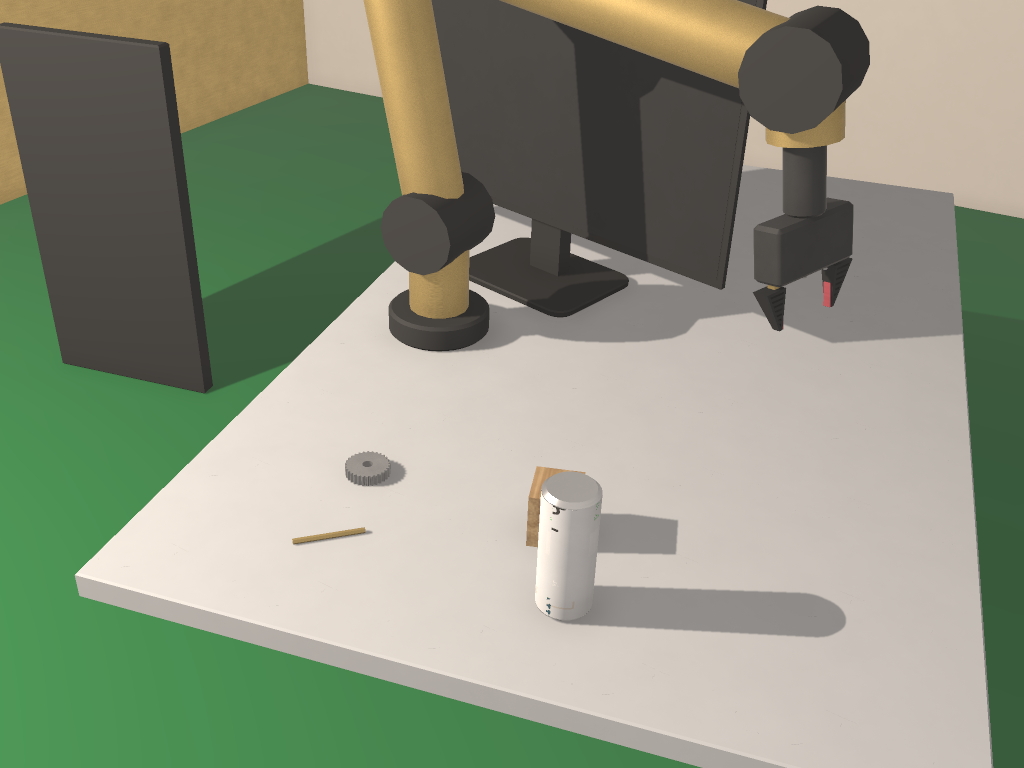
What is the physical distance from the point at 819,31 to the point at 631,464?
48.3 centimetres

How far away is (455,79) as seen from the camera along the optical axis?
1567mm

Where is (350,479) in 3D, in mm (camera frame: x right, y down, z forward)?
(-171, 101, 1154)

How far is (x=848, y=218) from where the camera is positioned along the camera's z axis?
1.16 meters

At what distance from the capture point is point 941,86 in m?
3.49

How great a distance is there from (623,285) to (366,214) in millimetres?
1975

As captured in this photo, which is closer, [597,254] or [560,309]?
[560,309]

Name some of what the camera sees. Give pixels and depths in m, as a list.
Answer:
- gear [367, 468]: 1.158 m
- monitor [589, 153]: 1.448 m

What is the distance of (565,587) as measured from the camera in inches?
37.84

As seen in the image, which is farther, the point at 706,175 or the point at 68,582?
the point at 68,582

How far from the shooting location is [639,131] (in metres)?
1.38

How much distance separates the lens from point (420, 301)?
140.2cm

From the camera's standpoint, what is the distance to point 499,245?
1674mm

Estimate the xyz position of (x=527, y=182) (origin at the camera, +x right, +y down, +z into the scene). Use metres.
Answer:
(0.022, -0.286, 1.544)

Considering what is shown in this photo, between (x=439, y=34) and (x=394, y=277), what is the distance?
13.89 inches

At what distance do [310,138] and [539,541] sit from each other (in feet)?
10.88

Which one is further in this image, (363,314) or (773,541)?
(363,314)

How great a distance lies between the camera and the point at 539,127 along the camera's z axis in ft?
4.89
